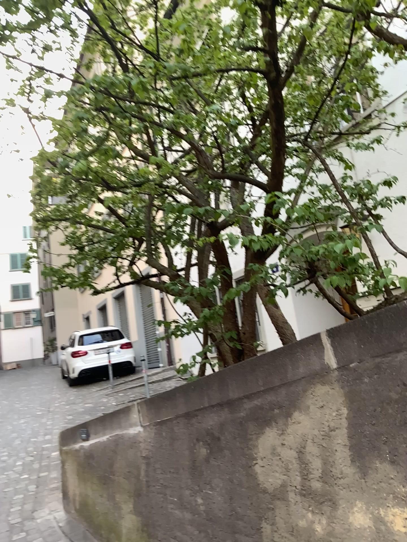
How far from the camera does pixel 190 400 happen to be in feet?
7.70

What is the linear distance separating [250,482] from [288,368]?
0.55 metres

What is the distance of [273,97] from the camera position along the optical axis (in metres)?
2.04

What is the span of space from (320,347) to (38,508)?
3237 millimetres

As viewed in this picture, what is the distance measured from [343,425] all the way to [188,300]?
106 cm

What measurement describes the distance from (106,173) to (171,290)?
77 centimetres

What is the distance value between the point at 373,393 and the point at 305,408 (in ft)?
1.04

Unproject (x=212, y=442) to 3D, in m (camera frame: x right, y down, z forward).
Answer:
(0.04, 0.84, 2.19)

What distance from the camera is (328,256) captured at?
1.64 m

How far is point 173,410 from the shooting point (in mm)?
2465

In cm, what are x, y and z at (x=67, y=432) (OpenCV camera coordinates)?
(-106, 126, 352)

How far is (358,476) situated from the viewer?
153 centimetres

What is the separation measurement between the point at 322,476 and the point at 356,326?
1.88ft

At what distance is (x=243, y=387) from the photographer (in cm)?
203

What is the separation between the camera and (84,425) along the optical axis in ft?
11.1

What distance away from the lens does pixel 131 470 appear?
279 centimetres

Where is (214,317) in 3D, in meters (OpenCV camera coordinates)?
(0.05, 0.23, 2.18)

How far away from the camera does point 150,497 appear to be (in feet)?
8.55
